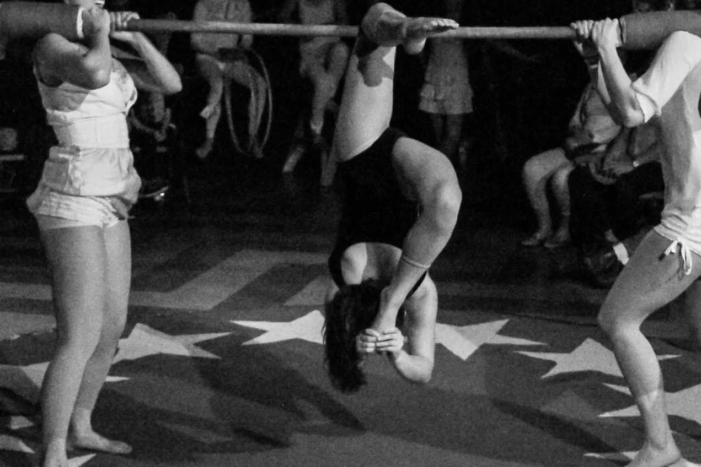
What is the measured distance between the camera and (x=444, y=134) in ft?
32.4

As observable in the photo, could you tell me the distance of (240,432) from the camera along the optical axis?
4147mm

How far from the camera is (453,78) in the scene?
9517 mm

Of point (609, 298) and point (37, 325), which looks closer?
point (609, 298)

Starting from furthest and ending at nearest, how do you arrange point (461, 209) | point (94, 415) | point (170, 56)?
point (170, 56) → point (461, 209) → point (94, 415)

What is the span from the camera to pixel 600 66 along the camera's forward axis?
11.5 feet

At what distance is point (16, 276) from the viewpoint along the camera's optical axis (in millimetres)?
6428

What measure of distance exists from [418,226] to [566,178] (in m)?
3.79

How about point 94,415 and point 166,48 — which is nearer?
point 94,415

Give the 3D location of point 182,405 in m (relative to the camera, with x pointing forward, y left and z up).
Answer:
(4.42, 0.58, -0.60)

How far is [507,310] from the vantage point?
579cm

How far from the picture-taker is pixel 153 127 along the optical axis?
7.87m

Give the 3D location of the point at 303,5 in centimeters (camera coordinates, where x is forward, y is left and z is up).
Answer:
(982, 37, 179)

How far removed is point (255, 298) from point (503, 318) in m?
1.20

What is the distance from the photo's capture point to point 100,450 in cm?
394

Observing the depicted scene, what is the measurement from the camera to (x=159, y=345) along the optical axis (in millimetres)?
5184

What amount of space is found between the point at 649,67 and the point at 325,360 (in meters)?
1.38

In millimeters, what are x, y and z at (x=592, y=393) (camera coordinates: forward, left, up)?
(4547, -872, -576)

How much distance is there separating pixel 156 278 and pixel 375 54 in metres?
3.16

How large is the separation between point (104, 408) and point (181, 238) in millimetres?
3126

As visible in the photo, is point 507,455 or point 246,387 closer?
point 507,455

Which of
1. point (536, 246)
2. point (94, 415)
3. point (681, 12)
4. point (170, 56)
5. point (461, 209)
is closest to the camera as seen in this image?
point (681, 12)

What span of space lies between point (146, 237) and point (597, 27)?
4.46 m
